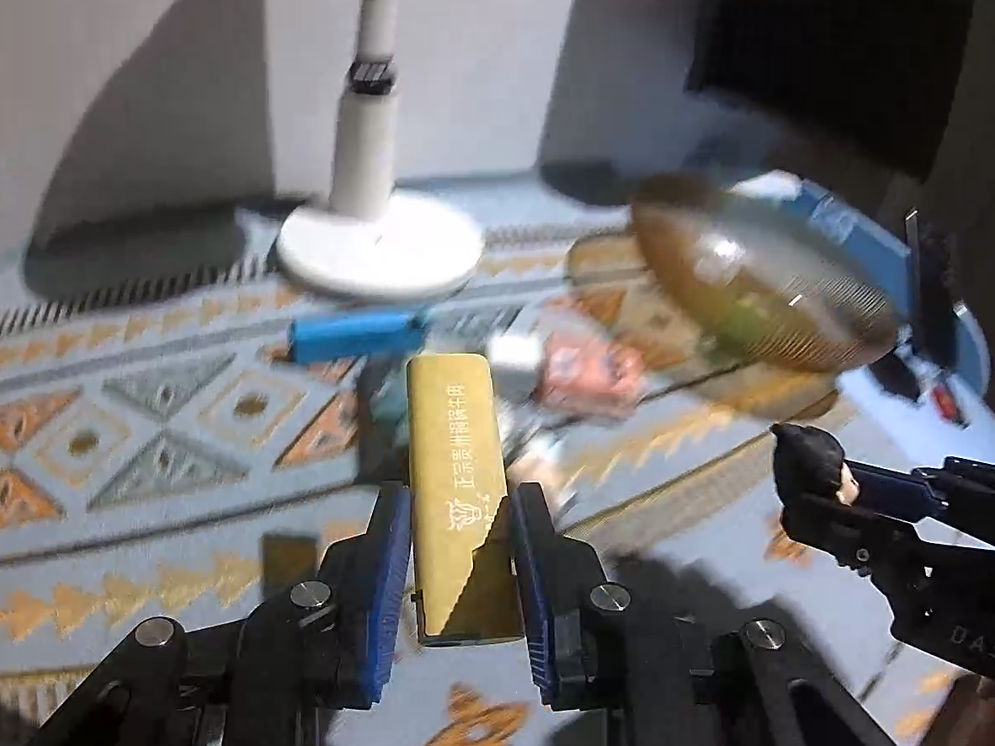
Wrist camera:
[request] will need to grip the yellow bar at pixel column 465, row 583, how wide is it
[reply] About 0.021 m.
[request] please estimate depth for the yellow bar at pixel column 465, row 583
[reply] Roughly 0.105 m.
